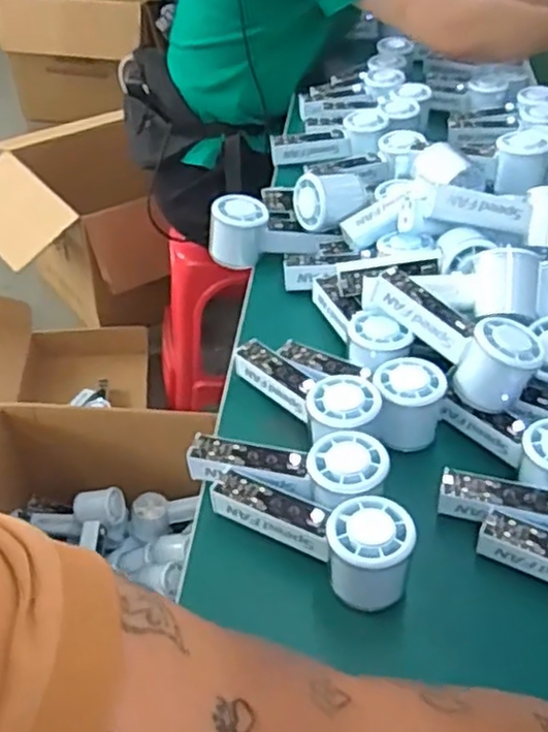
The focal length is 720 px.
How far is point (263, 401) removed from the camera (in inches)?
24.94

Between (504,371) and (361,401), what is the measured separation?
122mm

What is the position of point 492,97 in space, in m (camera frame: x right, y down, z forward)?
(0.313, -0.377, 1.028)

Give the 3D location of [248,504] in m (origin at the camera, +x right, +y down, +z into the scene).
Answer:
(-0.017, 0.101, 0.513)

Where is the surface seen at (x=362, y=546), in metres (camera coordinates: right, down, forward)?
(0.058, 0.118, 0.456)

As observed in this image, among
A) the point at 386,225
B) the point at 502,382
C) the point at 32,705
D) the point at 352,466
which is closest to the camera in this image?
the point at 32,705

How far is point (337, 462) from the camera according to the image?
1.672 ft

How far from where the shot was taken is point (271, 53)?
1108 millimetres

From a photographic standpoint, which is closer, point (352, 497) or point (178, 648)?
point (178, 648)

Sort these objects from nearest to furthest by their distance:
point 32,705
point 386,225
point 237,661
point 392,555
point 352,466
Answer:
point 32,705
point 237,661
point 392,555
point 352,466
point 386,225

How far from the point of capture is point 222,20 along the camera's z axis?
1.09m

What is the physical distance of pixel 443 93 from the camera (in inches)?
42.41

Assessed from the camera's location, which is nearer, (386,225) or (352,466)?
(352,466)

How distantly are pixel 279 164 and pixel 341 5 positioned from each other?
0.24m

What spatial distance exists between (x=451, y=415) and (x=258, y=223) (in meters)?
0.29

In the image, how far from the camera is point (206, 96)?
1.16 metres

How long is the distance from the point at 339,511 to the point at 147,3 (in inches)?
89.44

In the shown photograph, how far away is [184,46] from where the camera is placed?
3.765 ft

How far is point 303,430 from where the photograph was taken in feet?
2.00

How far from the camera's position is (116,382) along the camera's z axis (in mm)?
1680

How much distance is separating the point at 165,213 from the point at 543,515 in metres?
0.96

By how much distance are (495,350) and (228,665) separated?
37.4 cm
